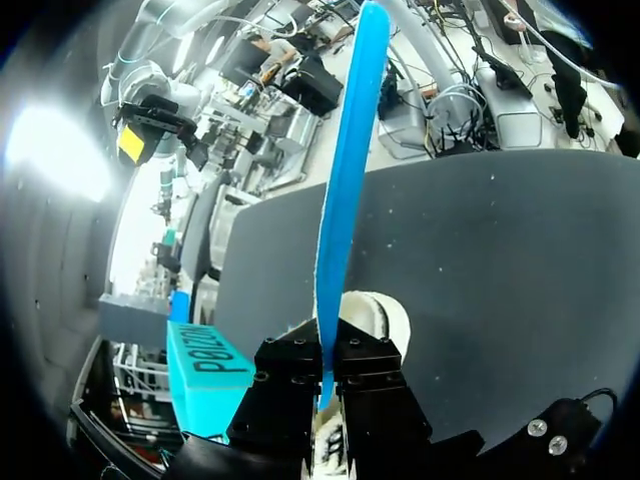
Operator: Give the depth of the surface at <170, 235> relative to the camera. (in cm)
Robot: 404.7 centimeters, roughly.
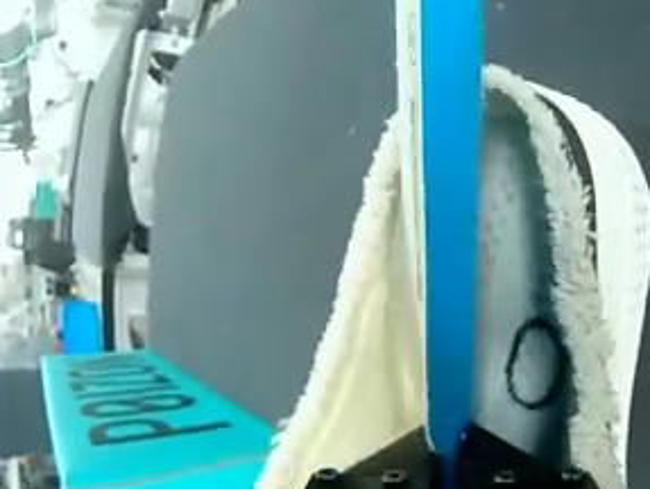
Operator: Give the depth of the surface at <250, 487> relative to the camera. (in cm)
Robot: 26.7 centimeters, roughly.
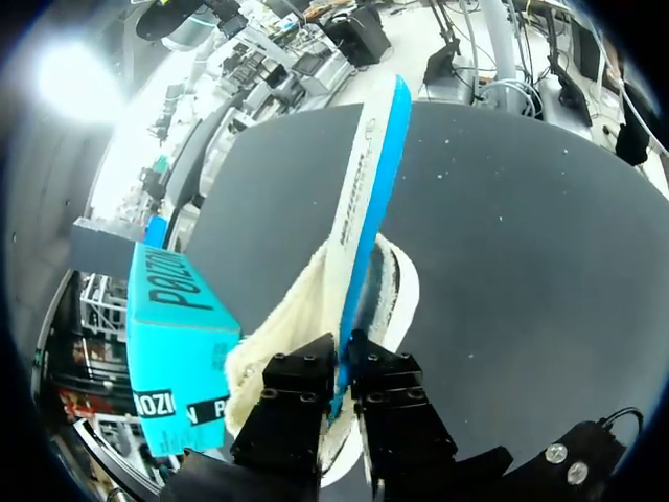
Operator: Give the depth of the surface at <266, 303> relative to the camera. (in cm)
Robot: 25.7 centimeters, roughly.
